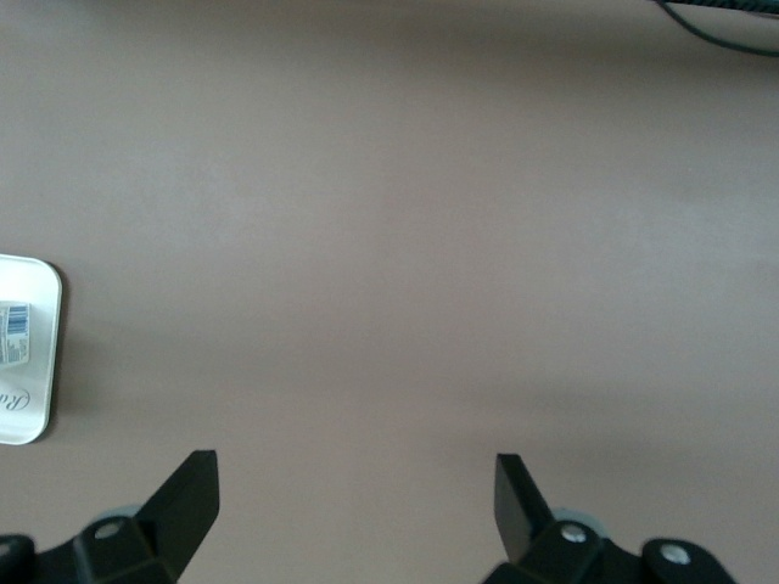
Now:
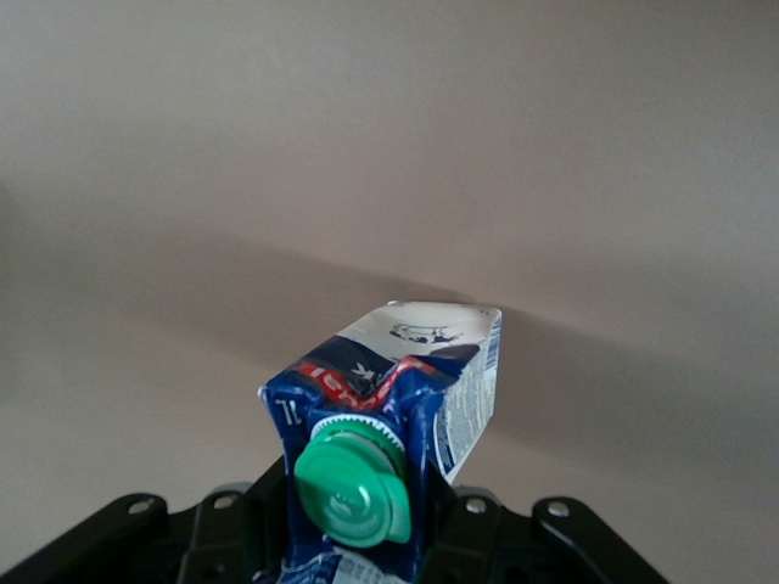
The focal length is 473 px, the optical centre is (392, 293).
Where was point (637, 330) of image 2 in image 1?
[522, 277]
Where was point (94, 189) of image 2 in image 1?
[169, 254]
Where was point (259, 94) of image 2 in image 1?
[282, 180]
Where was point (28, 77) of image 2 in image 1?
[125, 190]
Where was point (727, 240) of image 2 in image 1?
[552, 218]
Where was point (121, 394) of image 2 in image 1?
[188, 404]
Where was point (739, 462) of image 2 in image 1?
[599, 345]
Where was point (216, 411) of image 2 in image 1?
[265, 398]
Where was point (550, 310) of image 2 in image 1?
[472, 275]
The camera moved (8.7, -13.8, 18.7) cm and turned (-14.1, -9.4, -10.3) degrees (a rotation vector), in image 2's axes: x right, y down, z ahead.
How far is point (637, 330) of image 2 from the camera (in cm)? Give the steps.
Match in image 1: (522, 277)
Lens distortion: small
With the camera's turn undone = (522, 277) rotated by (14.1, 9.4, 10.3) degrees = (628, 186)
Parallax in y = 186 − 330 = -144 px
Pixels from centre = 186 − 293 = -107 px
Depth = (focal length × move down − pixels from centre × move ahead) / parallax = (473 × (-13.8) − (-107) × 18.7) / (-144) = (-6527.4 − (-2000.9)) / (-144) = -4526.5 / (-144) = 31.4 cm
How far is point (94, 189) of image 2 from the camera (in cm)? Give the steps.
Match in image 1: (169, 254)
Lens distortion: small
With the camera's turn undone = (169, 254) rotated by (14.1, 9.4, 10.3) degrees = (268, 105)
Parallax in x = 268 − 94 = 174 px
Pixels from centre = 268 − 392 = -124 px
Depth = (focal length × move right − pixels from centre × move ahead) / parallax = (473 × 8.7 − (-124) × 18.7) / 174 = (4115.1 − (-2318.8)) / 174 = 6433.9 / 174 = 37.0 cm
